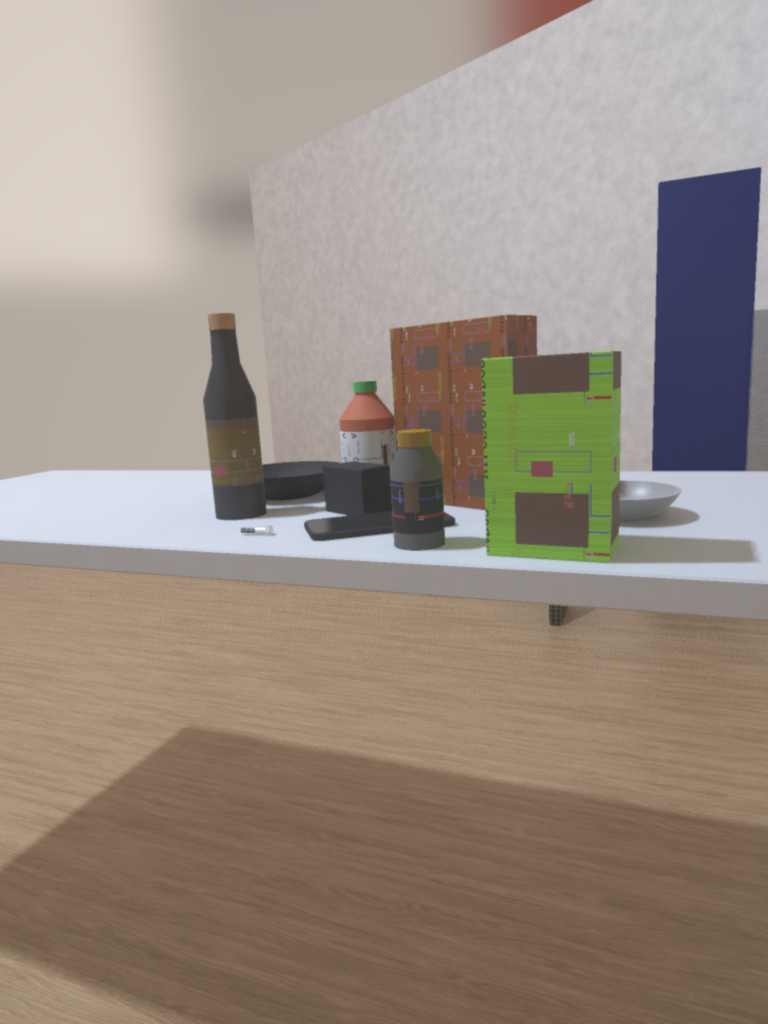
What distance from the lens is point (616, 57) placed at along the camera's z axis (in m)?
3.122

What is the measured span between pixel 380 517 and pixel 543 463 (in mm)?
222

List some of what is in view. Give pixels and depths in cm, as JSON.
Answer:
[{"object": "bowl", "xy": [293, 484], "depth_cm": 85.4}, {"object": "bottle", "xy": [232, 428], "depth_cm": 76.0}]

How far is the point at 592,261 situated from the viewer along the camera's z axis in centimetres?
338.4

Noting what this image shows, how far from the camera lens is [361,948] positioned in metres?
1.039

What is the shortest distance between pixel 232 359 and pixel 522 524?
1.297ft

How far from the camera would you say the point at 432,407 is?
2.569 feet

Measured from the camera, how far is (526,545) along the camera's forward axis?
1.828 ft

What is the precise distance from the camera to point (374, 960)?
3.334 feet

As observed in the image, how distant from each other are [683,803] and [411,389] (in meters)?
1.051

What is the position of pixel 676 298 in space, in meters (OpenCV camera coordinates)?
(0.963, -0.703, 2.234)

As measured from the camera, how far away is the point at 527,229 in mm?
3629

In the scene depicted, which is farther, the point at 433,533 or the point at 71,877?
the point at 71,877

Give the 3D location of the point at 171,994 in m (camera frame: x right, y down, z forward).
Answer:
(-0.307, 0.696, 0.979)

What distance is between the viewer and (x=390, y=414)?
84.1 cm

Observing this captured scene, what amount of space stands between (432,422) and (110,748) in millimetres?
1323

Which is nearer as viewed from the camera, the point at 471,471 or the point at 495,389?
the point at 495,389

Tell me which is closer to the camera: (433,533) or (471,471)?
(433,533)
